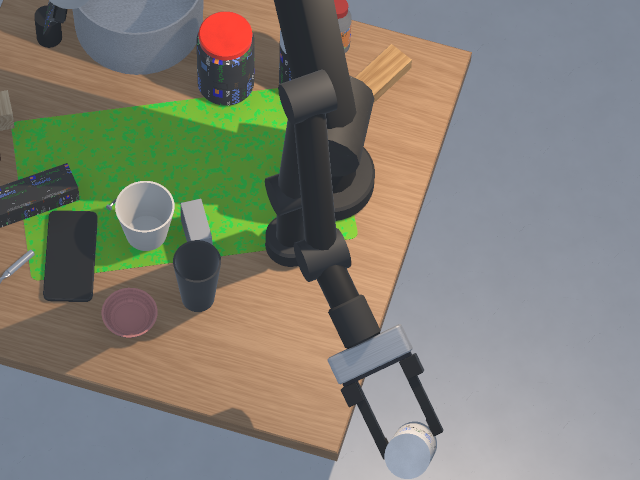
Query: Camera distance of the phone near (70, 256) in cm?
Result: Its depth is about 426 cm.
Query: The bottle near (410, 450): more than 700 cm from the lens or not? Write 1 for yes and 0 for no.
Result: 0
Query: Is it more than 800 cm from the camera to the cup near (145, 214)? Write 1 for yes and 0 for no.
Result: 0
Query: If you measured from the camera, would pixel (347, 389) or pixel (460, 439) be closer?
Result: Pixel (347, 389) is the nearer one.
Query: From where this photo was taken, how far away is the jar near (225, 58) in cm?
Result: The jar near (225, 58) sits about 428 cm away.
